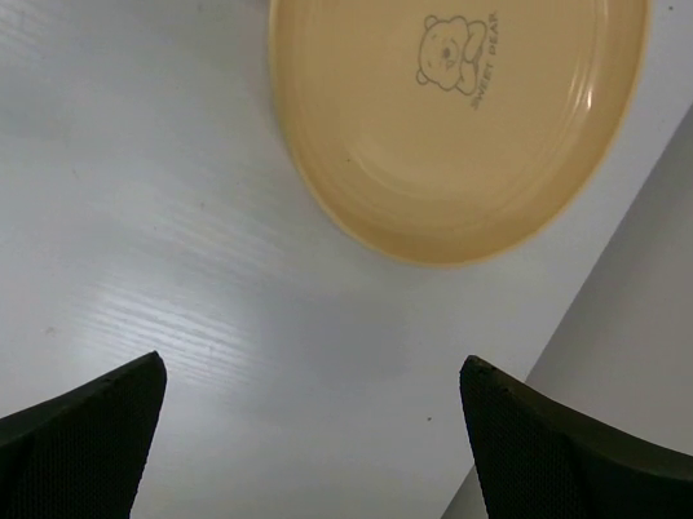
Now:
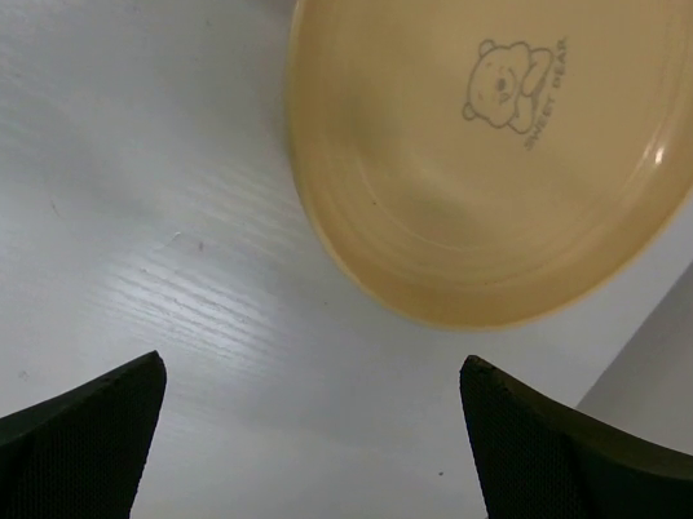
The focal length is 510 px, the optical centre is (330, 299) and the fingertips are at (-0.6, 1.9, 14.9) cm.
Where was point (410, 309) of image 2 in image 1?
[391, 247]
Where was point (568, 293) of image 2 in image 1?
[525, 228]
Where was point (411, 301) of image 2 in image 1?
[391, 242]
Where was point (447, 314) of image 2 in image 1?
[424, 251]
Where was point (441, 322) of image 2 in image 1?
[419, 257]
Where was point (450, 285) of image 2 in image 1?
[423, 229]
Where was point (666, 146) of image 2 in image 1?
[592, 93]
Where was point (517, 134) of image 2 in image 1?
[464, 96]
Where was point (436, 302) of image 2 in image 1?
[413, 243]
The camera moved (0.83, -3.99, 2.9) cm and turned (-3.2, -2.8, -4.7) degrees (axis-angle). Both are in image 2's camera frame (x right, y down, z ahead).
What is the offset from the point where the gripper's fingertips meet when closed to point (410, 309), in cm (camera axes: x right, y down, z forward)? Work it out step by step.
Same point in image 1: (391, 247)
Lens distortion: small
With the camera's turn undone = (391, 247) rotated by (3.2, 2.8, 4.7) degrees = (422, 224)
Disparity in y = 224 - 309 = -85 px
Pixels from centre = 224 - 299 = -75 px
Depth = (focal length × move down - pixels from centre × move ahead) / disparity = (510 × (-3.99) - (-75) × 2.9) / (-85) = (-2034.9 - (-217.5)) / (-85) = -1817.4 / (-85) = 21.4 cm
Right of the camera = (x - centre x) × depth / focal length = (410 - 330) × 21.4 / 510 = 3.4 cm
Down from the camera = (y - centre y) × depth / focal length = (309 - 299) × 21.4 / 510 = 0.4 cm
Offset = (right, down, depth) - fingertips = (3.4, 0.4, 21.4) - (-0.6, 1.9, 14.9) = (4.0, -1.5, 6.5) cm
Is that point where the fingertips would close? no
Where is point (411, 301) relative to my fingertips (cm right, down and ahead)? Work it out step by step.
Same point in image 1: (391, 242)
Lens distortion: small
With the camera's turn undone = (391, 242) rotated by (3.2, 2.8, 4.7) degrees = (423, 219)
Disparity in y = 219 - 301 = -82 px
Pixels from centre = 219 - 299 = -80 px
Depth = (focal length × move down - pixels from centre × move ahead) / disparity = (510 × (-3.99) - (-80) × 2.9) / (-82) = (-2034.9 - (-232)) / (-82) = -1802.9 / (-82) = 22.0 cm
Right of the camera = (x - centre x) × depth / focal length = (411 - 330) × 22.0 / 510 = 3.5 cm
Down from the camera = (y - centre y) × depth / focal length = (301 - 299) × 22.0 / 510 = 0.1 cm
Offset = (right, down, depth) - fingertips = (3.5, 0.1, 22.0) - (-0.6, 1.9, 14.9) = (4.1, -1.8, 7.1) cm
Is that point where the fingertips would close? no
